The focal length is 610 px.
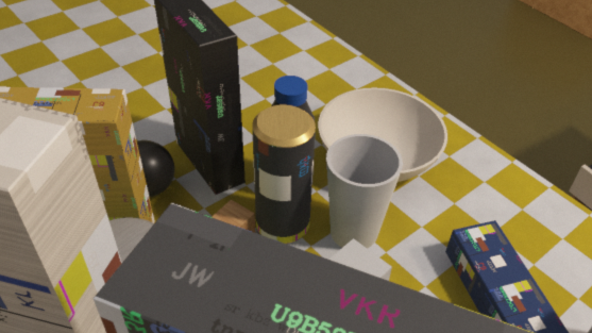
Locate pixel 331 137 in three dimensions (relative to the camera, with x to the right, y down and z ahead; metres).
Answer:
(0.039, -0.032, 0.674)

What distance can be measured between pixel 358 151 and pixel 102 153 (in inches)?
8.91

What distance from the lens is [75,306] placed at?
332 millimetres

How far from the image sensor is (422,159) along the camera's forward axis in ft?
2.177

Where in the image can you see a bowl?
(389, 123)

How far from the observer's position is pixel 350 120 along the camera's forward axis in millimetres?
701

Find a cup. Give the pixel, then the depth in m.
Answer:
[357,200], 0.525 m

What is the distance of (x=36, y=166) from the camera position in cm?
27.4

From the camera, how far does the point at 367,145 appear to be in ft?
1.841

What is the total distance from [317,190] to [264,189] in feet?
0.369

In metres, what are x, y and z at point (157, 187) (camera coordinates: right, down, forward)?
(-0.133, 0.021, 0.606)

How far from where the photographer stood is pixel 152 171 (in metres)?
0.596

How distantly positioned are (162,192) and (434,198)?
0.921 ft

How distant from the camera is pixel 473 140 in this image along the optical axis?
0.708m

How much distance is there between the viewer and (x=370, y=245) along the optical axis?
588 millimetres
